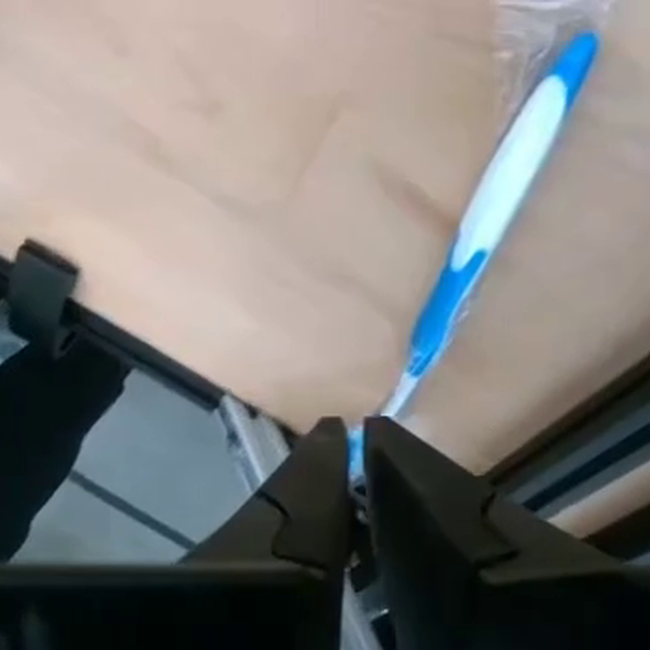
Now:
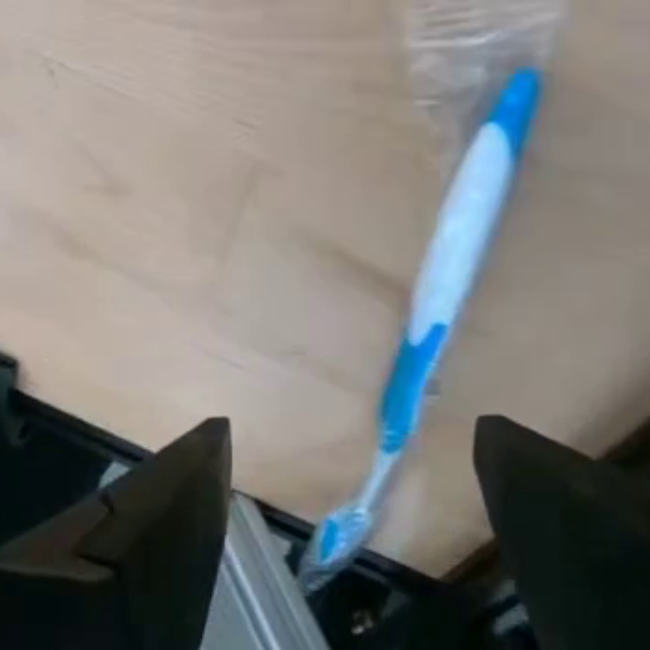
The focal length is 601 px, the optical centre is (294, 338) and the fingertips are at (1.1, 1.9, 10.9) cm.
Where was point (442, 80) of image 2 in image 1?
[519, 35]
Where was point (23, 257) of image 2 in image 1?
[110, 165]
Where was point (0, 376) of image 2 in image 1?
[61, 282]
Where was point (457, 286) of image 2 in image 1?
[501, 220]
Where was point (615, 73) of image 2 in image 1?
out of view
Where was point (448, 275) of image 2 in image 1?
[494, 210]
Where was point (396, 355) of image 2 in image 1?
[436, 281]
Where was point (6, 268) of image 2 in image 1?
[91, 175]
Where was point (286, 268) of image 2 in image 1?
[350, 193]
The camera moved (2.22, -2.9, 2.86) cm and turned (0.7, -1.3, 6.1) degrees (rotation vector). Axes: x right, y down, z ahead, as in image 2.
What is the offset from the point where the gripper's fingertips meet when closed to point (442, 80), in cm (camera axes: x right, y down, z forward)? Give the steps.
Same point in image 1: (519, 35)
Lens distortion: small
Corrected for the turn = (519, 35) rotated by (-0.7, 1.3, -6.1) degrees = (500, 19)
Disparity in y = 19 - 80 = -61 px
Pixels from centre = 19 - 338 = -319 px
Depth = (focal length * move down - pixels from centre * move ahead) / disparity = (601 * (-2.9) - (-319) * 2.86) / (-61) = (-1742.9 - (-912.34)) / (-61) = -830.56 / (-61) = 13.6 cm
Right of the camera = (x - centre x) * depth / focal length = (442 - 294) * 13.6 / 601 = 3.3 cm
Down from the camera = (y - centre y) * depth / focal length = (80 - 338) * 13.6 / 601 = -5.8 cm
Offset = (right, down, depth) - fingertips = (3.3, -5.8, 13.6) - (1.1, 1.9, 10.9) = (2.2, -7.7, 2.7) cm
Between the fingers? no
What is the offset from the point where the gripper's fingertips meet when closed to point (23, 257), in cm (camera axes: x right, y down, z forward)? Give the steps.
Same point in image 1: (110, 165)
Lens distortion: small
Corrected for the turn = (110, 165) rotated by (-0.7, 1.3, -6.1) degrees = (109, 194)
Disparity in x = 109 - 23 = 86 px
Pixels from centre = 109 - 294 = -185 px
Depth = (focal length * move right - pixels from centre * move ahead) / disparity = (601 * 2.22 - (-185) * 2.86) / 86 = (1334.22 - (-529.1)) / 86 = 1863.32 / 86 = 21.7 cm
Right of the camera = (x - centre x) * depth / focal length = (23 - 294) * 21.7 / 601 = -9.8 cm
Down from the camera = (y - centre y) * depth / focal length = (257 - 338) * 21.7 / 601 = -2.9 cm
Offset = (right, down, depth) - fingertips = (-9.8, -2.9, 21.7) - (1.1, 1.9, 10.9) = (-10.9, -4.8, 10.8) cm
Between the fingers? no
